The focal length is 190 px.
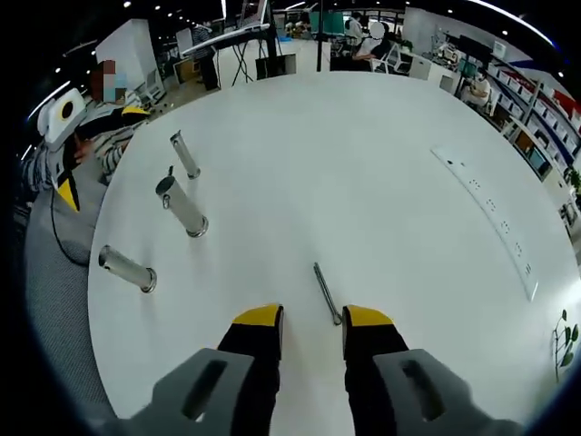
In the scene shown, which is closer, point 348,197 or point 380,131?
point 348,197

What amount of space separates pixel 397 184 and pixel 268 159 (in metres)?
0.16

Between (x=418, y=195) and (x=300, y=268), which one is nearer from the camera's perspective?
(x=300, y=268)

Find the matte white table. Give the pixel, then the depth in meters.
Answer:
(363,164), 0.222 meters

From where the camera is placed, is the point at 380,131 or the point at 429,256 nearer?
the point at 429,256

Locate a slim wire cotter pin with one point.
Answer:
(324, 287)

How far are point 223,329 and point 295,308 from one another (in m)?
0.06

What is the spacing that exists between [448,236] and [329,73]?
0.57 meters

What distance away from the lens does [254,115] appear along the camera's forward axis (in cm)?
29.8

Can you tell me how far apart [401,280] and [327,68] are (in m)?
2.18

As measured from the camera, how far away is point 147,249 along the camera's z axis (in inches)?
6.48

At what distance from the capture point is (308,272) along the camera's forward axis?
0.506 ft

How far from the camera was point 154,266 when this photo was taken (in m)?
0.15

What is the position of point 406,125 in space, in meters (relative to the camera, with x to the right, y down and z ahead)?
(0.193, -0.178, 0.285)

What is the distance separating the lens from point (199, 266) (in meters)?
0.16

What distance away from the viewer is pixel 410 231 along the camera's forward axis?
0.17m

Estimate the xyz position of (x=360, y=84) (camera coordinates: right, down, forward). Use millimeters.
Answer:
(159, -370, 404)

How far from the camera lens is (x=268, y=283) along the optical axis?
0.15m

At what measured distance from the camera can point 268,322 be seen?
9.1 centimetres
